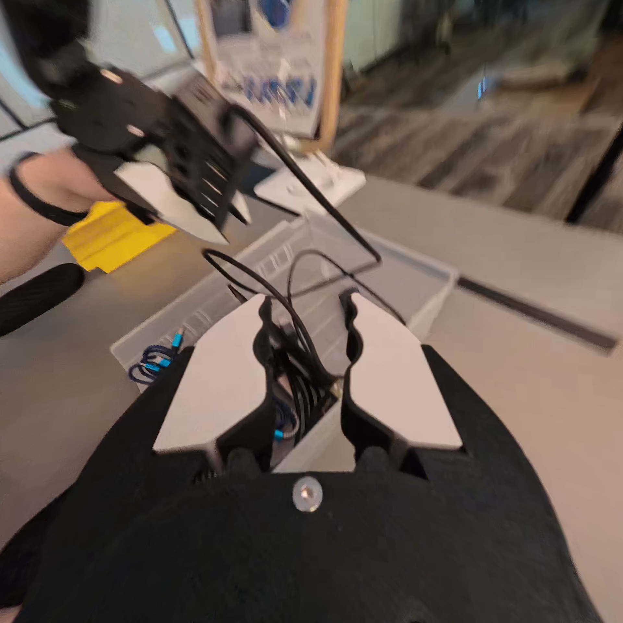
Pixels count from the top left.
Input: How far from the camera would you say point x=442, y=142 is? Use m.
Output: 2.05
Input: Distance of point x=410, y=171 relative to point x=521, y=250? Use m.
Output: 1.85
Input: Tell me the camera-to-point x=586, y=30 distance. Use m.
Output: 2.82
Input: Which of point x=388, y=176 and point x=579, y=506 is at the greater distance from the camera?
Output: point x=388, y=176
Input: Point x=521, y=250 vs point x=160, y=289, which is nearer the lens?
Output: point x=521, y=250
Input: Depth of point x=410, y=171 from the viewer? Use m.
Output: 1.89
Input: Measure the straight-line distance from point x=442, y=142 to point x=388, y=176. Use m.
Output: 0.59
